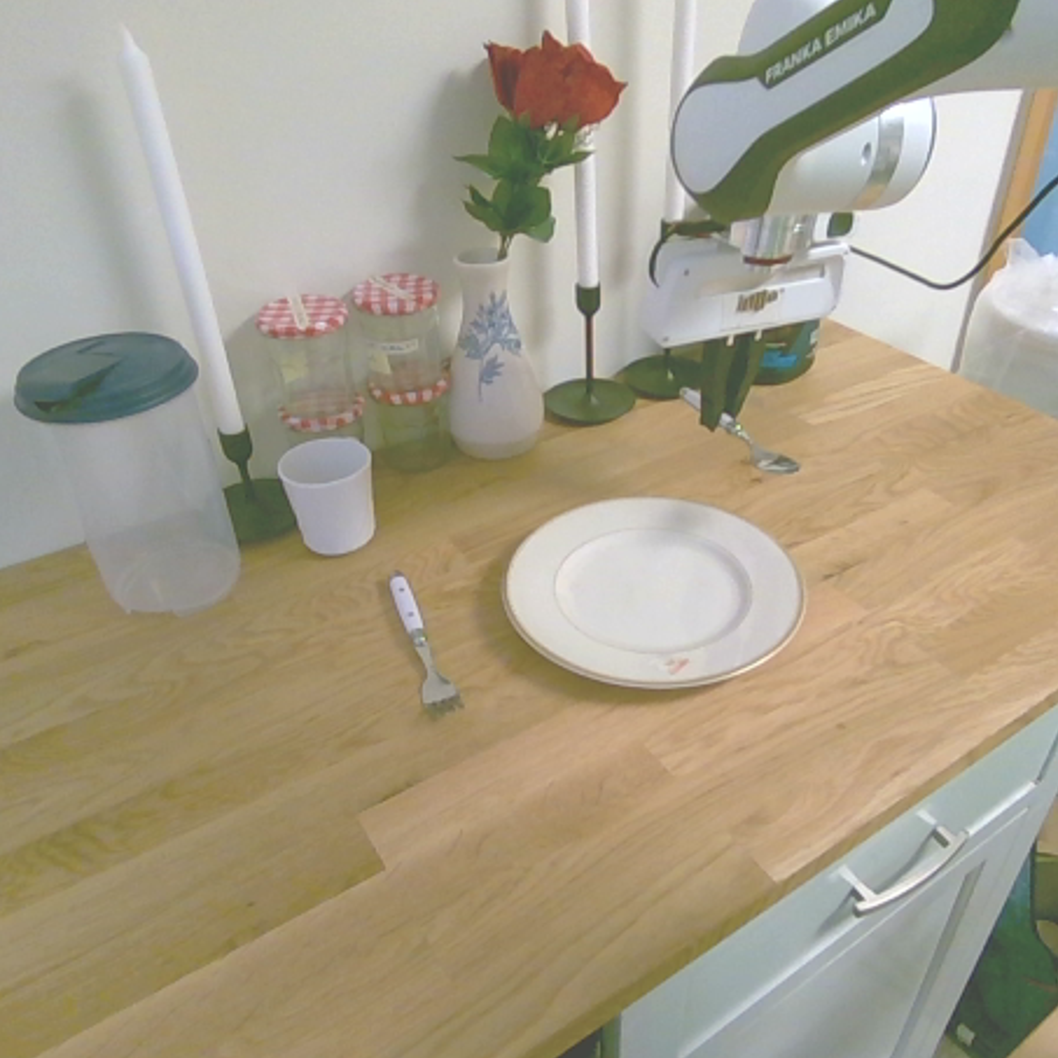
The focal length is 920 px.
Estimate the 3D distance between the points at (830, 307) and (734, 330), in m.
0.107
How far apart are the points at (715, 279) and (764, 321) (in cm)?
7.5
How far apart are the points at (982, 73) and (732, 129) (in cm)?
15.1
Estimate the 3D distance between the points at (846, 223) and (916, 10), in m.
0.312
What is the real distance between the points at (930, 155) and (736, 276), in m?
0.177
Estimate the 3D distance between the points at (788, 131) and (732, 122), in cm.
4.4
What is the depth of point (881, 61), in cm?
46.9
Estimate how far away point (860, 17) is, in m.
0.474
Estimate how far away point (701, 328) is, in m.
0.759
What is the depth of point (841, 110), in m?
0.498
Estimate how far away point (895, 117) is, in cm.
59.1
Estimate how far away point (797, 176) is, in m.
0.578
